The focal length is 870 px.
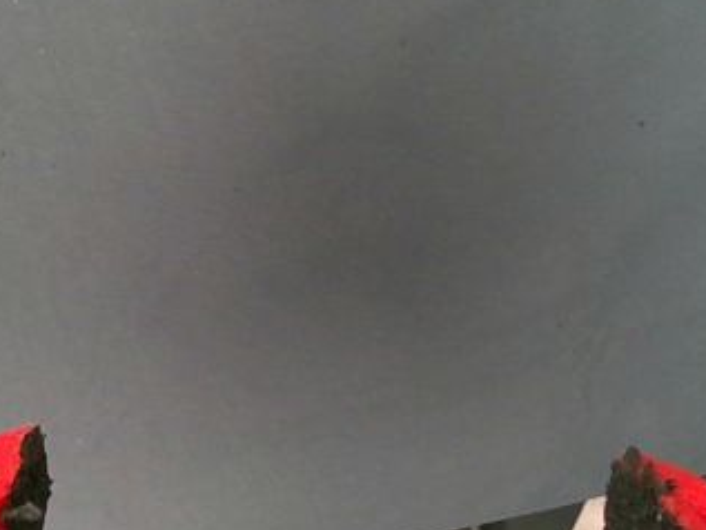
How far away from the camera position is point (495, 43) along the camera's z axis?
271mm

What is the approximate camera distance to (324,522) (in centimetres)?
33.1

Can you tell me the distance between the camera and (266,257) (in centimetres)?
28.6

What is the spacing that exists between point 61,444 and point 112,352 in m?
0.04

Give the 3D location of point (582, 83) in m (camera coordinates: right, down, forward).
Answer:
(0.071, -0.057, 0.281)

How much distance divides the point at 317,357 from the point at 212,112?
93mm

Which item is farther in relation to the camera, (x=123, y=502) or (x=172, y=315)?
(x=123, y=502)

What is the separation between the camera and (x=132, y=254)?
27.7 cm

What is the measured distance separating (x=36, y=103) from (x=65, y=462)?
0.13 meters

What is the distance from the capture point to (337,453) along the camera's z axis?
1.050 ft

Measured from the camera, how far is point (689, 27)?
280 millimetres

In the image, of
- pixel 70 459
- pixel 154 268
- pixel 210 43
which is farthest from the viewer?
pixel 70 459

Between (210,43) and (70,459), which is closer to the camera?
(210,43)

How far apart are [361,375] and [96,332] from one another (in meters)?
0.09

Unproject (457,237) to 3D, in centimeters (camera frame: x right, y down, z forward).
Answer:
(3.4, -0.9, 29.4)

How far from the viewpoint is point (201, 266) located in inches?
11.13

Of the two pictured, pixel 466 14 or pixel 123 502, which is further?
pixel 123 502

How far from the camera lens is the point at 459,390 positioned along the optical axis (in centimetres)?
31.8

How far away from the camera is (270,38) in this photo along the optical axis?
259mm

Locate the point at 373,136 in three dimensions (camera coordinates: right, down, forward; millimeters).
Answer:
(6, -40, 276)

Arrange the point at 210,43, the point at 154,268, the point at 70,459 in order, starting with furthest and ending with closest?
the point at 70,459, the point at 154,268, the point at 210,43

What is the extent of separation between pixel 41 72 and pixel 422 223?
12.9 cm

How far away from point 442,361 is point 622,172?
0.285ft
